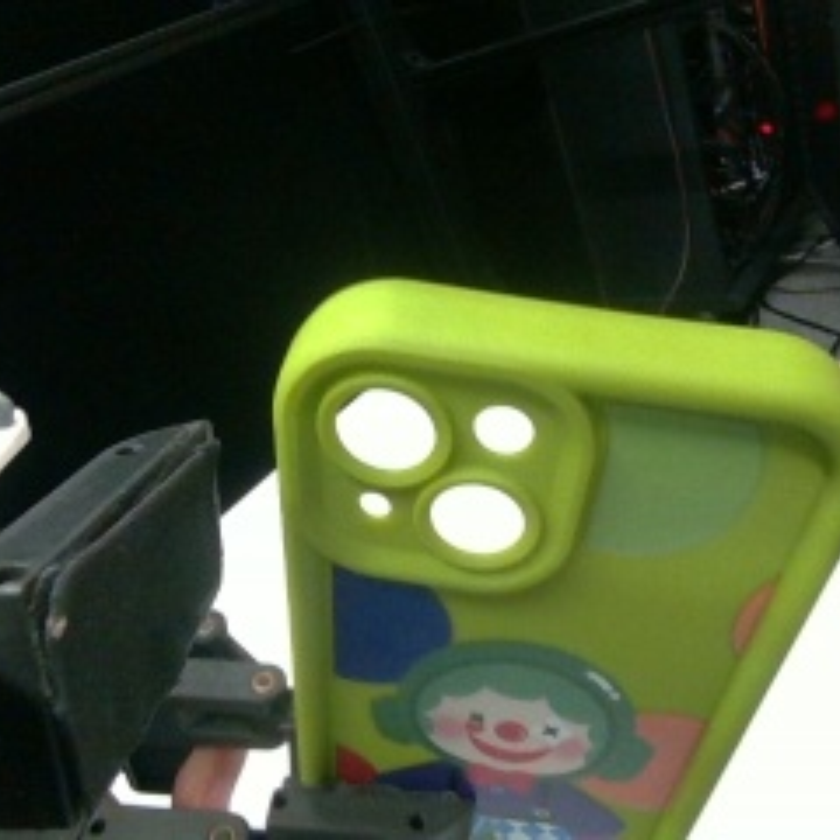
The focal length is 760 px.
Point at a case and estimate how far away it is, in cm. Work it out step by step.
Pixel: (561, 579)
Endpoints: (286, 537), (810, 610)
Size in the image = √((810 − 286)² + (610 − 537)²) = 529 px
Actual size ≈ 7.1 cm
Depth = focal length × actual size / size in the image = 760 × 7.1 / 529 = 10.2 cm
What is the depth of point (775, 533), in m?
0.098
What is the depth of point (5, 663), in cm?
6.3
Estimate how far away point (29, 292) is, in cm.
105.4
